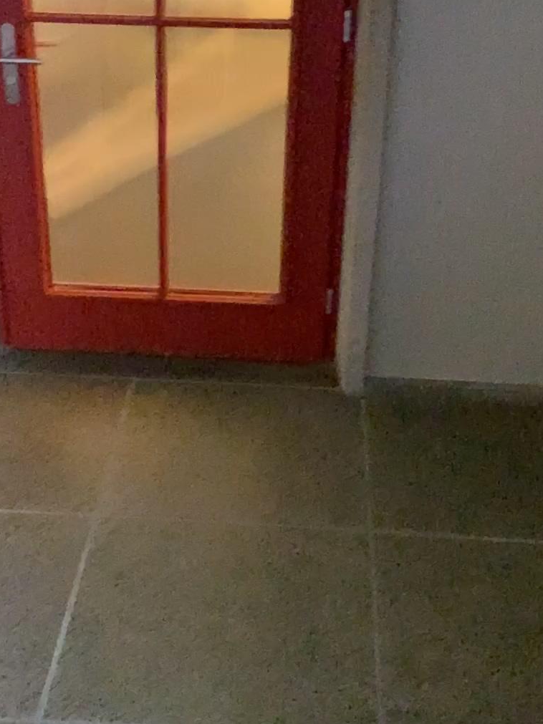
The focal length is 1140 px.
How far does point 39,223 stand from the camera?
3.50 meters

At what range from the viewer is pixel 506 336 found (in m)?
3.43

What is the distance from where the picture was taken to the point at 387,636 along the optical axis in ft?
8.82

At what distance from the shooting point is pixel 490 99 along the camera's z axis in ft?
10.1

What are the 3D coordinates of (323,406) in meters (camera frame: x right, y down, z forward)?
(0.16, 0.13, 3.49)

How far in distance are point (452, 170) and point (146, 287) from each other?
3.41 feet

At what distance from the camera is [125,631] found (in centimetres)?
267

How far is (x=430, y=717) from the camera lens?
8.17 ft

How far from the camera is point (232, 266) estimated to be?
3.55 m

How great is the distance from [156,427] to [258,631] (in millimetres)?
873

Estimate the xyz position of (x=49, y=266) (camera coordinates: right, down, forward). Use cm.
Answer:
(-70, -30, 356)

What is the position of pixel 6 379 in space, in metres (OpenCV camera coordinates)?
(-0.83, 0.05, 3.56)

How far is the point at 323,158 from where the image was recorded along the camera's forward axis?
11.0 feet

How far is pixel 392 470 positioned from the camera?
324 cm
